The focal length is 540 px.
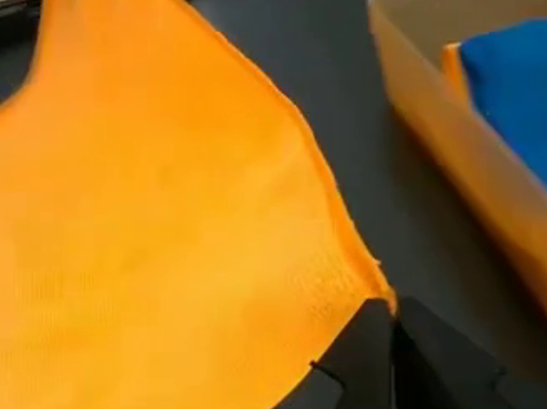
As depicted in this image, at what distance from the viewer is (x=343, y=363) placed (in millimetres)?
74

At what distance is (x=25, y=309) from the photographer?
0.30 m

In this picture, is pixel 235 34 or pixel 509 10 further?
pixel 235 34

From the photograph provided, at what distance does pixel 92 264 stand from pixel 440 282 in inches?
7.42

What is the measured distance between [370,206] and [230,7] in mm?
329

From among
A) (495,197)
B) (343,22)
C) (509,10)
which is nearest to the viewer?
(495,197)

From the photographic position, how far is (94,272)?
0.30 meters

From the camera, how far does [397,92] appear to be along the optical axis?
34.1 cm

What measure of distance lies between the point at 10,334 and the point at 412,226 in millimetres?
213

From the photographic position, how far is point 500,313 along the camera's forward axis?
231 mm

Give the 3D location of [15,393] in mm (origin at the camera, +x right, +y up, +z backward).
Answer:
(-118, -87, -260)

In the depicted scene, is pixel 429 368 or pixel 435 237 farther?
pixel 435 237

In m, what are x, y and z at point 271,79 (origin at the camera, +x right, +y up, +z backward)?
(0.000, 0.096, -0.426)

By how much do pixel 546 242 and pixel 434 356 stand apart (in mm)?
152

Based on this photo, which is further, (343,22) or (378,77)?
(343,22)

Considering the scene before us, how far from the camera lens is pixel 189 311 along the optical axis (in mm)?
267

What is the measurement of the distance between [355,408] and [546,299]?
0.19 meters

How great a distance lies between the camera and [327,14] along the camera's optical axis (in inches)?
19.45

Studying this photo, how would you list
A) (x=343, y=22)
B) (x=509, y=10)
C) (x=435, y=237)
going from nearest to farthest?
(x=435, y=237), (x=509, y=10), (x=343, y=22)

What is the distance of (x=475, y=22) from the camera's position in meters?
0.36

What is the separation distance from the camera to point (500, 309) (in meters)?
0.23

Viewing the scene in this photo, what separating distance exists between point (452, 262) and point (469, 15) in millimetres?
189

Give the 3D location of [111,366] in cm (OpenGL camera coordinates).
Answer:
(-7.5, -7.6, -25.9)
